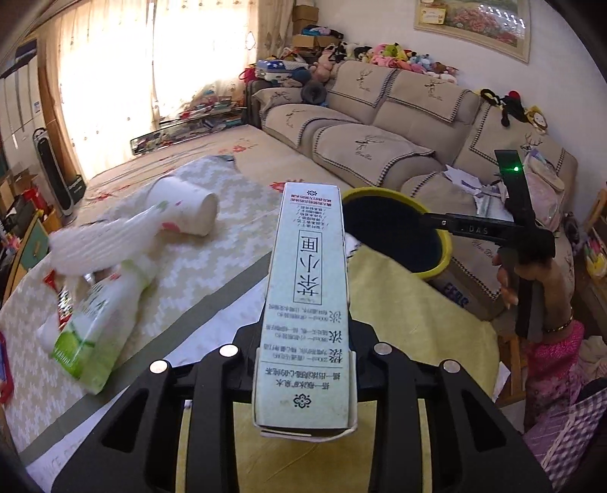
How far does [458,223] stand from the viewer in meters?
0.223

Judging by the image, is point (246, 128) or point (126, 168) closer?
point (126, 168)

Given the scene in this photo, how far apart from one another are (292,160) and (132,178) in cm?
133.5

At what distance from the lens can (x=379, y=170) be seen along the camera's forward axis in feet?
3.727

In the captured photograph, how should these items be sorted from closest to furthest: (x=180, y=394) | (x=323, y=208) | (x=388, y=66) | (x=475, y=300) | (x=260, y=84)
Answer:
(x=180, y=394) < (x=323, y=208) < (x=475, y=300) < (x=388, y=66) < (x=260, y=84)

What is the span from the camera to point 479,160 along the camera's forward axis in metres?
1.066

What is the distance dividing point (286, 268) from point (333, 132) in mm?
1530

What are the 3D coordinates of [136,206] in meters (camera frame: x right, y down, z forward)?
(-0.255, -0.069, 0.290)

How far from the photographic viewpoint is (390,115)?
1.521 meters

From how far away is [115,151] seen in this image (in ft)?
5.906

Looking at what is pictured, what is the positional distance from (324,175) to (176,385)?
153.3cm

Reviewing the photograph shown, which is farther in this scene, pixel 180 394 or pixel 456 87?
pixel 456 87

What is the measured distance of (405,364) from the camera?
6.7cm

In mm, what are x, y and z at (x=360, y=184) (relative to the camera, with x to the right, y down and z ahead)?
(346, -388, 1299)

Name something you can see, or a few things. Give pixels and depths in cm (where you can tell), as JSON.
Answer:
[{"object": "green-and-white bottle", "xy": [98, 314]}, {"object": "white foam net sleeve", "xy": [102, 242]}, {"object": "white paper cup", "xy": [189, 208], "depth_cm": 25.4}, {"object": "yellow-rimmed bin", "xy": [436, 265]}]

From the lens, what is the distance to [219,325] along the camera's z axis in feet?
0.670

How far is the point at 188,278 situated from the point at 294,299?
195mm

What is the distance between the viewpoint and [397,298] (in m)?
0.239
